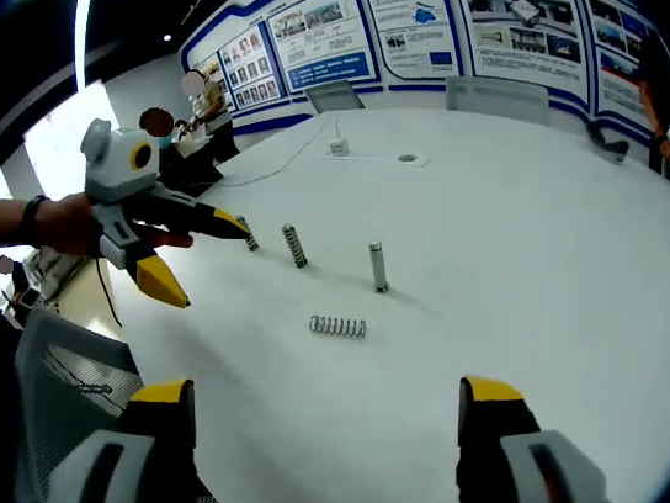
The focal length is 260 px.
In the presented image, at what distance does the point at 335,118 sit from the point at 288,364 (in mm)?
1026

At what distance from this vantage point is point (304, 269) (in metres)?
0.315

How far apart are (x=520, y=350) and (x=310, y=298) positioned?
0.218 m

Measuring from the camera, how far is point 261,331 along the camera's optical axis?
25.4 cm

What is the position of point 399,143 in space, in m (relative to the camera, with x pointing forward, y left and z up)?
(0.596, -0.162, 0.270)

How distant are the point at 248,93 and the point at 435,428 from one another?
3.816 metres

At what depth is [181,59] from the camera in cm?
310.9

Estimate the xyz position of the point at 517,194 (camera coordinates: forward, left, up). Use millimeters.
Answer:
(343, -301, 97)

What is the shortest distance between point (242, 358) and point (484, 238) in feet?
1.017

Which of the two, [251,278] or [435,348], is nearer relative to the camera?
[435,348]

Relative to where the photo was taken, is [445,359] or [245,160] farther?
[245,160]

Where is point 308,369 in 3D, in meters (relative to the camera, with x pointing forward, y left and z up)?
(0.211, 0.023, -0.103)

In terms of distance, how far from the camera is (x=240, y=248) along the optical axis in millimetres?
385

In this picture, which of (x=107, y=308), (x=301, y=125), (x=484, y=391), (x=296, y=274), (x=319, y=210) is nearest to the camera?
(x=484, y=391)

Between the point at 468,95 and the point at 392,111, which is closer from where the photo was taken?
the point at 468,95

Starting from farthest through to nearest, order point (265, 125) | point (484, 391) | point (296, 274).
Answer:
point (265, 125), point (296, 274), point (484, 391)

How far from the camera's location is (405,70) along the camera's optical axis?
1.753 m

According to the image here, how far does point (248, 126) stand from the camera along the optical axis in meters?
3.383

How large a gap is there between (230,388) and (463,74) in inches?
89.17

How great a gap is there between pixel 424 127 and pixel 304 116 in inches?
96.60

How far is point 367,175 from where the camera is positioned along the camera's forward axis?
1.580ft

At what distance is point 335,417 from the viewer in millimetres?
172

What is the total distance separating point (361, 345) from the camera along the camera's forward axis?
0.220 metres
